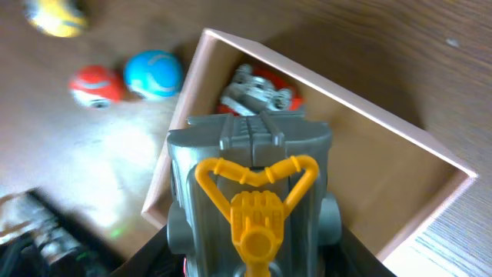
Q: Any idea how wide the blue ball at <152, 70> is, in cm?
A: 6.2 centimetres.
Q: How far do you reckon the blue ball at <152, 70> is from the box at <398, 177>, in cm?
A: 27.4 centimetres.
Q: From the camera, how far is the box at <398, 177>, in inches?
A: 9.5 inches.
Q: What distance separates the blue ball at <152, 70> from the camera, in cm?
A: 26.7 centimetres.
